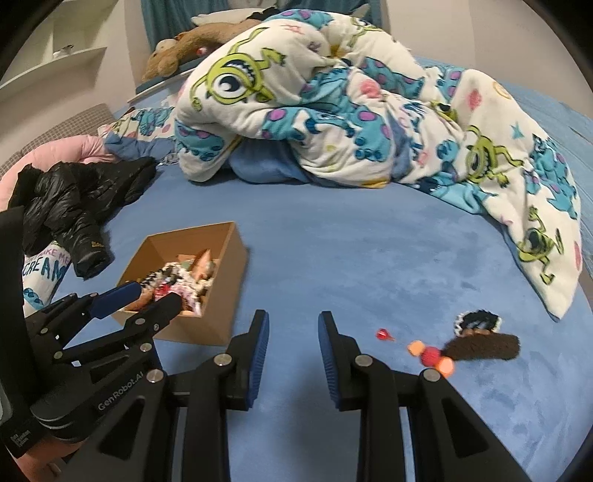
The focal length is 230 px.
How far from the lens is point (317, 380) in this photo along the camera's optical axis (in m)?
0.236

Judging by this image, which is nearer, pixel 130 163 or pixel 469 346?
pixel 469 346

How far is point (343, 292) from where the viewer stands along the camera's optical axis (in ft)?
1.054

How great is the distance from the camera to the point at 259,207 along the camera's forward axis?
0.531 m

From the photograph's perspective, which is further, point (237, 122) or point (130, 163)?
point (130, 163)

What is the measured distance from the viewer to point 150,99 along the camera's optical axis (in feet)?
3.104

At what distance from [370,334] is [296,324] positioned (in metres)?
0.098

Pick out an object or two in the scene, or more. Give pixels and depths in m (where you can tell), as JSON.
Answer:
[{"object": "black-and-white clip", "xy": [478, 322], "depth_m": 0.226}, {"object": "red bead", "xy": [381, 334], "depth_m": 0.257}, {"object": "brown fuzzy hair clip", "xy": [481, 346]}, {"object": "blue bed", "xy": [333, 252], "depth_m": 0.383}]

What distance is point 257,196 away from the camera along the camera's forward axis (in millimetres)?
573

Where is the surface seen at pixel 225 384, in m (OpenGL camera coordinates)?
(-0.024, -0.046, -0.069)

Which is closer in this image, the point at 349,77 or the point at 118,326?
the point at 118,326

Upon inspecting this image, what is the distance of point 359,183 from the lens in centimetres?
52.1

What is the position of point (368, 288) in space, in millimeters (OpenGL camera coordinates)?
(112, -47, -318)

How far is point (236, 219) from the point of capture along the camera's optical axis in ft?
1.663

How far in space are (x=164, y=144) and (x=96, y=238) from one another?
70.8 centimetres

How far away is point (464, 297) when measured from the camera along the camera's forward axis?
0.268 m

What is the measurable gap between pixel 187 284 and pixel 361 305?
243mm

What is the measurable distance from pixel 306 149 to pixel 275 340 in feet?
1.383
